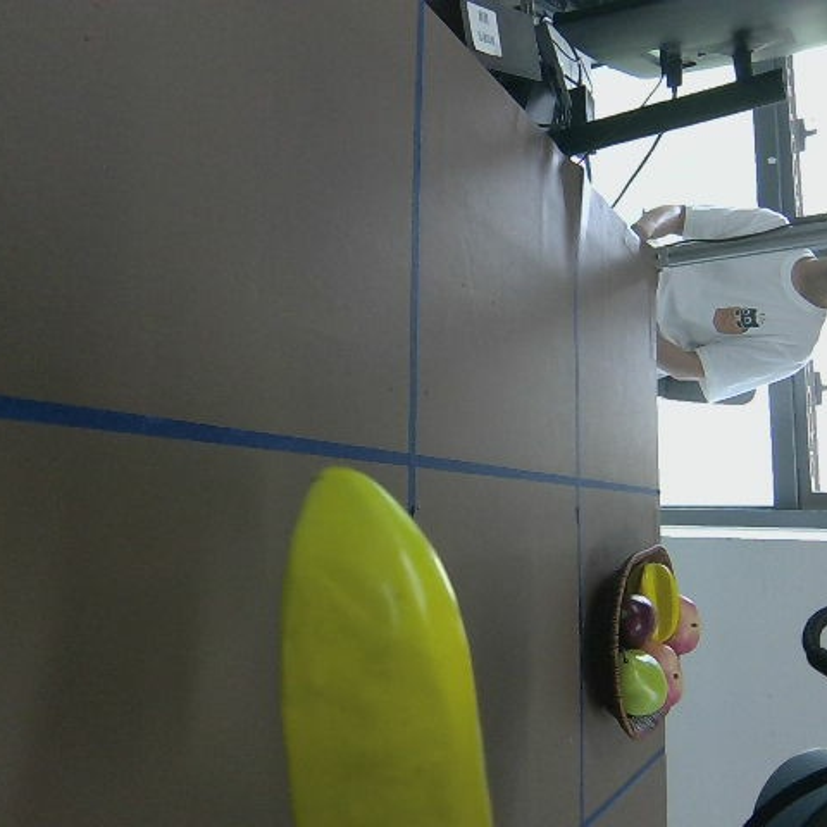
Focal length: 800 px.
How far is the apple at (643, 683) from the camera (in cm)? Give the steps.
Physical span ≈ 7.0 cm
Opposite edges: (643, 652), (643, 714)
Span in the image = 714 - 652 = 62 px
Depth = focal length · physical span / span in the image = 800 · 7.0 / 62 = 90.3 cm
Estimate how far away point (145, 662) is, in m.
0.406
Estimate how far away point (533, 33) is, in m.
1.035
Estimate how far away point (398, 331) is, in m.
0.632
